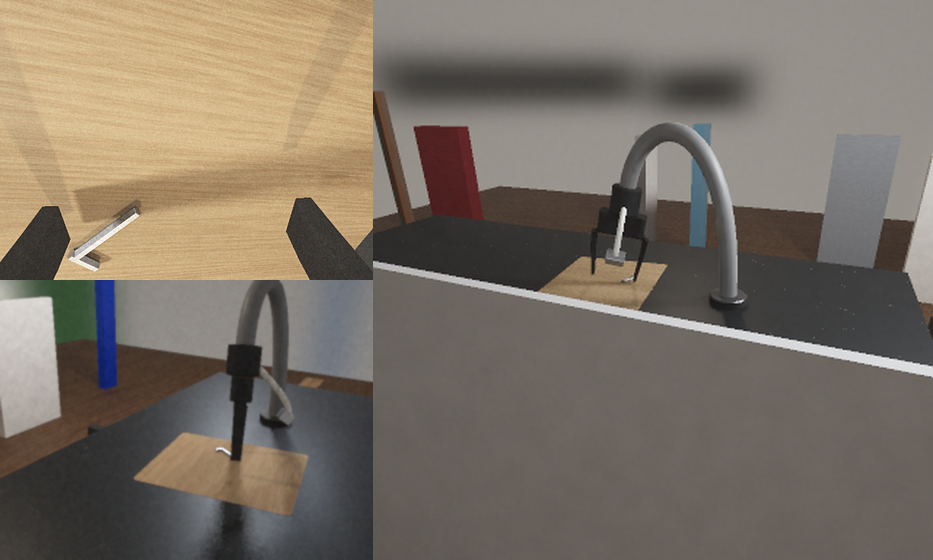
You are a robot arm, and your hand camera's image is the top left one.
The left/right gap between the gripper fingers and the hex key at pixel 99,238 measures 4.2 cm to the left.
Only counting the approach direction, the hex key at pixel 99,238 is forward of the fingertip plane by 0.7 cm.
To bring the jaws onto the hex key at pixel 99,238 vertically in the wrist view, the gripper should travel 2.0 cm down.
